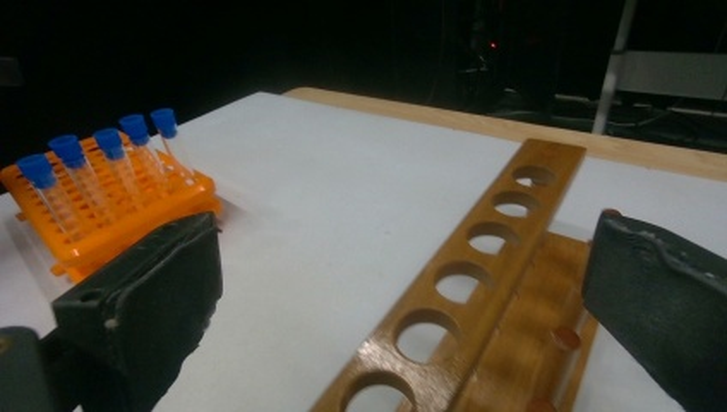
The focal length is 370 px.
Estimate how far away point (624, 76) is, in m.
1.419
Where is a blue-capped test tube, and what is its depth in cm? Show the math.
Location: (33, 165)
Edge pixels: (29, 156), (76, 240)
Apparent span = √((76 − 29)² + (240 − 156)²) = 96 px
True span ≈ 6.6 cm
Depth = focal length × true span / apparent span = 370 × 6.6 / 96 = 25.4 cm
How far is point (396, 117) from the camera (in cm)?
55.9
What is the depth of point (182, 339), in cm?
7.2
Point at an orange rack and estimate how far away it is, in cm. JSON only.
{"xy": [175, 201], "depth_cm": 30.8}
